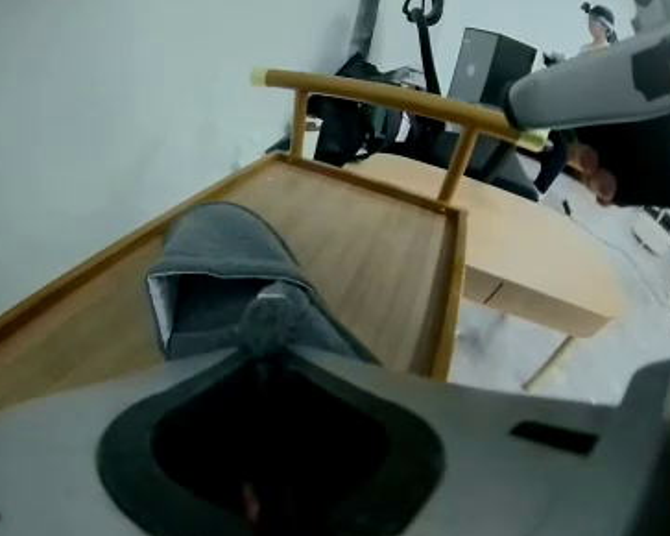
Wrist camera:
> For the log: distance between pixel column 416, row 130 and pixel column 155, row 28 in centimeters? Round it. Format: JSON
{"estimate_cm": 95}
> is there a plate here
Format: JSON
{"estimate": false}
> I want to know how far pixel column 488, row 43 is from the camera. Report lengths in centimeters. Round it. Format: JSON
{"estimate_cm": 145}
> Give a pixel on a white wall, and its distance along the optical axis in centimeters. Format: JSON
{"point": [30, 10], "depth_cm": 9}
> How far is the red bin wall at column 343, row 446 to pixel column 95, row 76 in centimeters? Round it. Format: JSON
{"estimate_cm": null}
